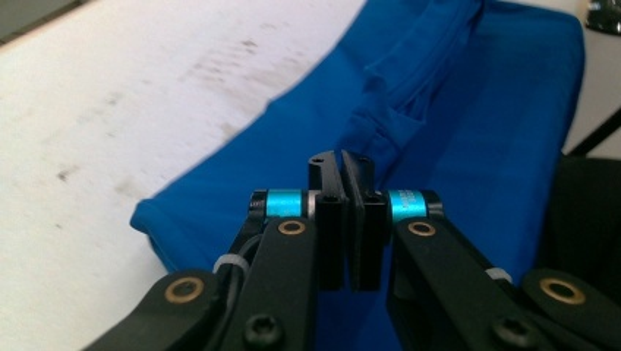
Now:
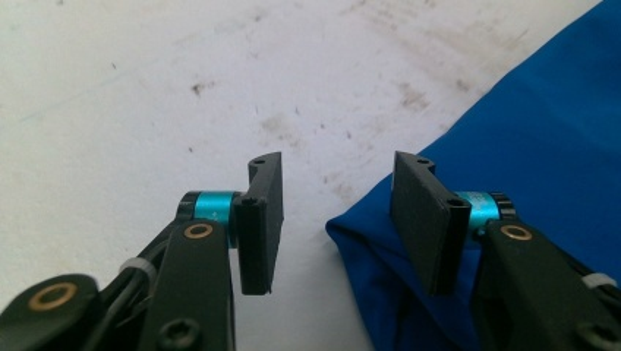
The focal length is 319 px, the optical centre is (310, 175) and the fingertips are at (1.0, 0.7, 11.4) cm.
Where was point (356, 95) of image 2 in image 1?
[188, 144]
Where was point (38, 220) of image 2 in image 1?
out of view
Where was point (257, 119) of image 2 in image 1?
[111, 186]
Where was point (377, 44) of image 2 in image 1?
[207, 98]
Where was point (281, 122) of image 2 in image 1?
[130, 182]
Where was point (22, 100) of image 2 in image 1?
out of view
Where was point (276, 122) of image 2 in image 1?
[125, 183]
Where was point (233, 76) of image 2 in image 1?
[92, 157]
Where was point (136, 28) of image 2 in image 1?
[8, 138]
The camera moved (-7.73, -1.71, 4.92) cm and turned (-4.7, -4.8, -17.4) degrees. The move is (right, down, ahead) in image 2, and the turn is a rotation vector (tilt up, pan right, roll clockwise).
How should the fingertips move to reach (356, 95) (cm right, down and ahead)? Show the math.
Match in image 1: (188, 144)
Lens distortion: small
With the camera's turn undone = (188, 144) rotated by (4.7, 4.8, 17.4) degrees = (234, 88)
Shift in x = 234 - 356 = -122 px
Pixels from centre = 234 - 310 = -76 px
Depth = (focal length × move right - pixels from centre × move ahead) / shift = (319 × (-7.73) - (-76) × 4.92) / (-122) = (-2465.87 - (-373.92)) / (-122) = -2091.95 / (-122) = 17.1 cm
Right of the camera = (x - centre x) × depth / focal length = (356 - 310) × 17.1 / 319 = 2.5 cm
Down from the camera = (y - centre y) × depth / focal length = (95 - 175) × 17.1 / 319 = -4.3 cm
From the fingertips = (right, down, depth) - fingertips = (2.5, -4.3, 17.1) - (1.0, 0.7, 11.4) = (1.5, -5.0, 5.7) cm
Would closing now pinch that exact spot? no
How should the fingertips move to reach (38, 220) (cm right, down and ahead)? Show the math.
Match in image 1: out of view, so can't triangulate
Depth ≈ 13.0 cm
Right of the camera = (x - centre x) × depth / focal length = (38 - 310) × 13.0 / 319 = -11.1 cm
Down from the camera = (y - centre y) × depth / focal length = (220 - 175) × 13.0 / 319 = 1.8 cm
From the fingertips = (right, down, depth) - fingertips = (-11.1, 1.8, 13.0) - (1.0, 0.7, 11.4) = (-12.1, 1.1, 1.6) cm
Would closing now pinch that exact spot? no
